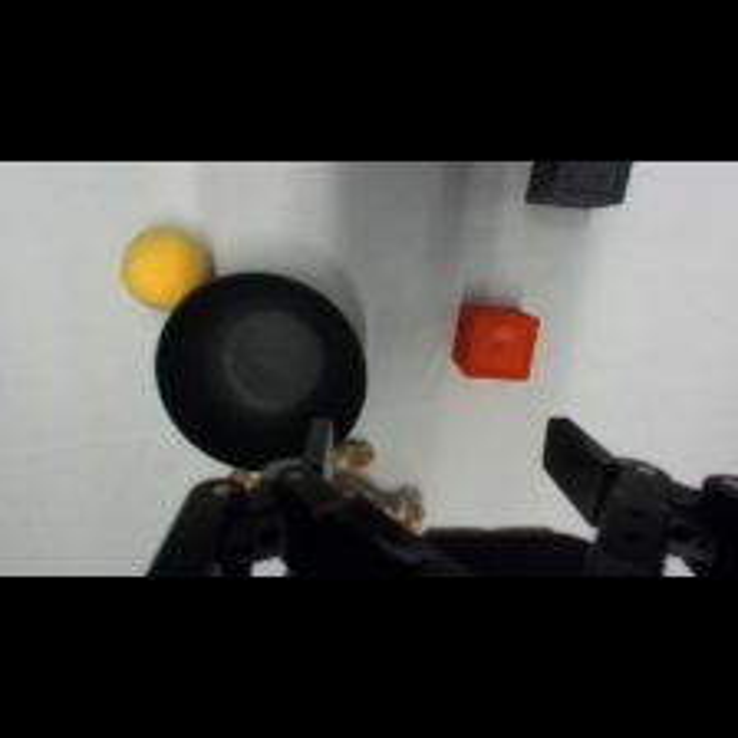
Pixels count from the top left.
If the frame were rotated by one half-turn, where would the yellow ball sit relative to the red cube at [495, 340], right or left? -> right
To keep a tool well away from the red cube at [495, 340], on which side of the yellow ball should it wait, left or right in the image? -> left
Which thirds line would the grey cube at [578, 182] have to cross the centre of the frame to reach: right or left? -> left
